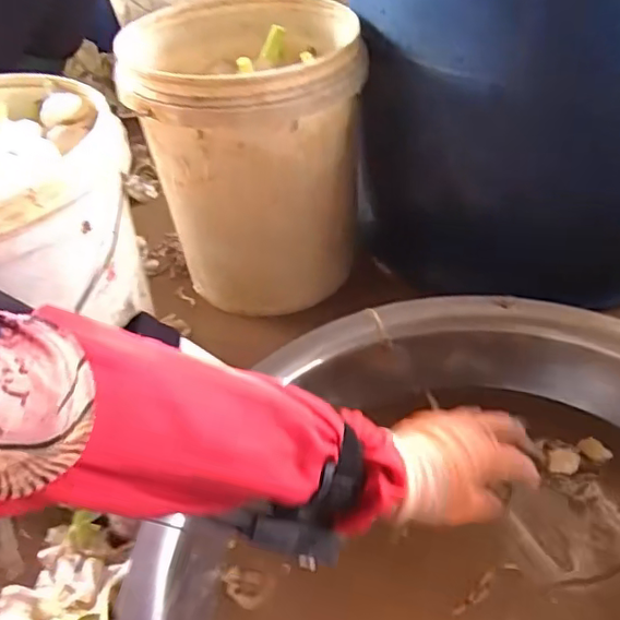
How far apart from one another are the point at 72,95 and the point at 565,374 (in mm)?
624

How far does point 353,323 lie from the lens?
0.678 metres

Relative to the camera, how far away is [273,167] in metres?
0.773

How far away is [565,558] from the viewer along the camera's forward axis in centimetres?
57.4

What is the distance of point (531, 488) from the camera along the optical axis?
0.615 meters

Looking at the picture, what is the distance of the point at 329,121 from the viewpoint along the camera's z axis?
0.789 metres

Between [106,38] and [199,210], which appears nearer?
[199,210]

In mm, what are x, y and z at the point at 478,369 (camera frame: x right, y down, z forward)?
(192, 67, 725)

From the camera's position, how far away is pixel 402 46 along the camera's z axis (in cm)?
78.5

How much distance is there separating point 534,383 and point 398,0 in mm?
489

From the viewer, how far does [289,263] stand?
2.838 ft

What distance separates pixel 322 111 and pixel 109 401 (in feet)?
1.798

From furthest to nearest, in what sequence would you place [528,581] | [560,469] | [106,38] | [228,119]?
[106,38]
[228,119]
[560,469]
[528,581]

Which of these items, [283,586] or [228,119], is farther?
[228,119]

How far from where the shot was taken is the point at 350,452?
1.430 feet

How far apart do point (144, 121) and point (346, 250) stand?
348mm

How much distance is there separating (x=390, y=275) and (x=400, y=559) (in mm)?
511

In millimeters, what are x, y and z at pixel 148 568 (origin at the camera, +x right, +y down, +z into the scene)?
(-122, 195, 495)

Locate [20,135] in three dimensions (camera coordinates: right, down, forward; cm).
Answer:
(-31.1, -18.8, 68.9)

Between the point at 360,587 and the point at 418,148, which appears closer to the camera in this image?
the point at 360,587

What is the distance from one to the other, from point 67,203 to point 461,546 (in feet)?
1.550

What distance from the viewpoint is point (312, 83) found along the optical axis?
72.3 cm

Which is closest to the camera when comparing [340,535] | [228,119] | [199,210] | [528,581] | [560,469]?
[340,535]
